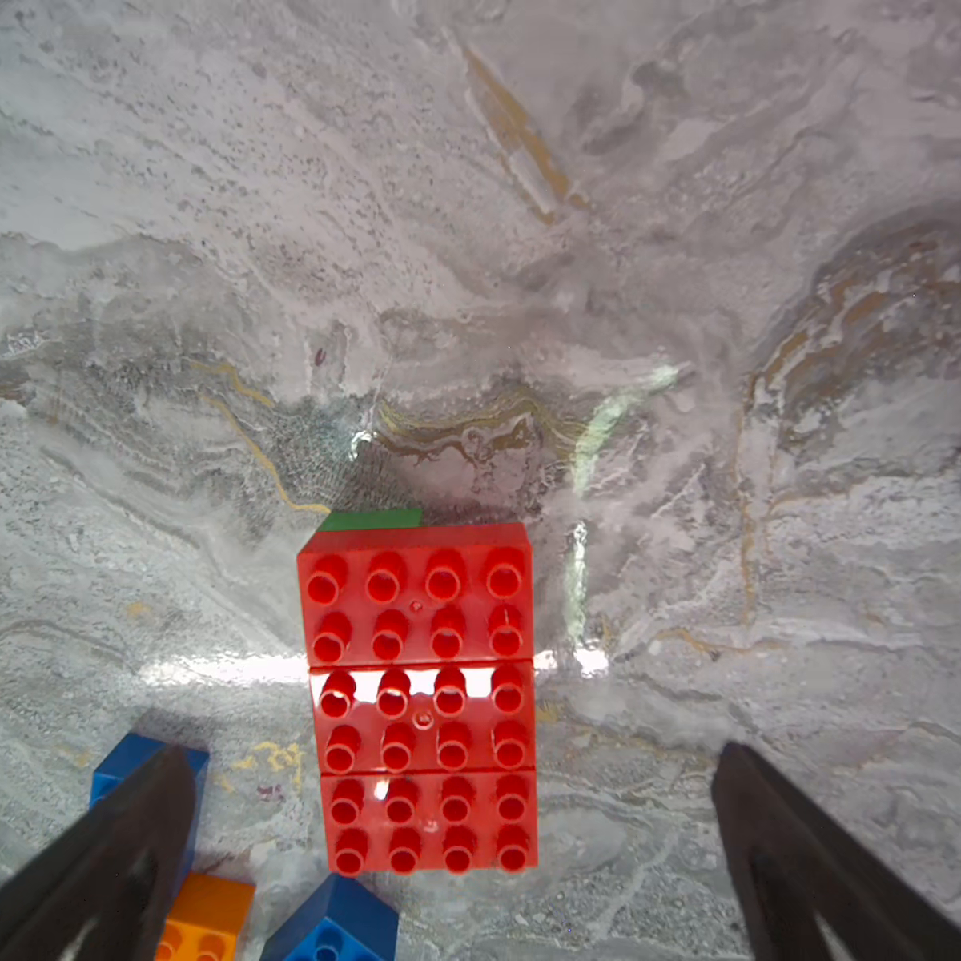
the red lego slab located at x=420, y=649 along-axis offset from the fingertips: 5 cm
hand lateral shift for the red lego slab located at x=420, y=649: left: 1 cm
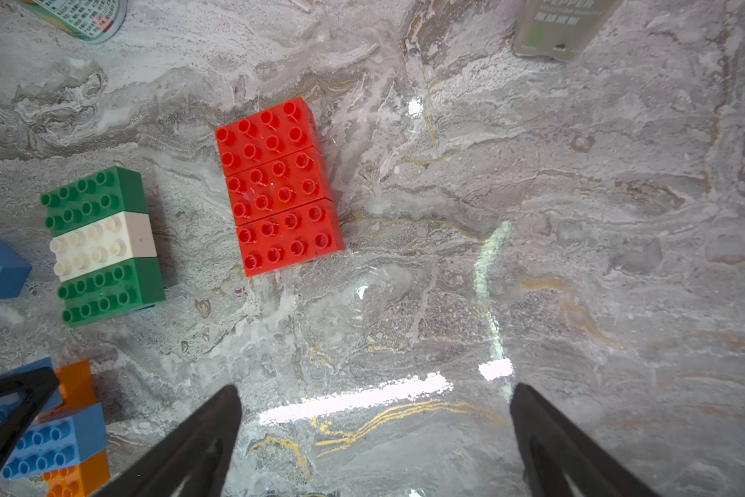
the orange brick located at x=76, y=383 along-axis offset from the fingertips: 9 cm
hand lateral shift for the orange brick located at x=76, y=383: left: 25 cm
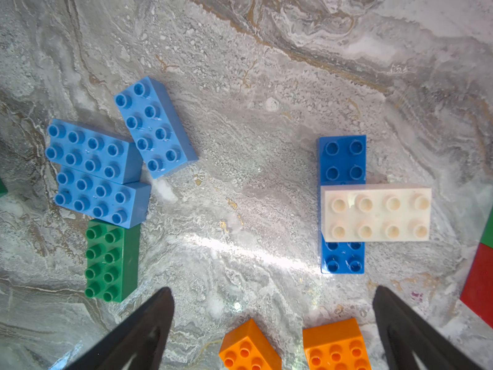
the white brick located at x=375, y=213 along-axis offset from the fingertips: 4 cm
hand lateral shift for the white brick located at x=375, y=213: right: 6 cm
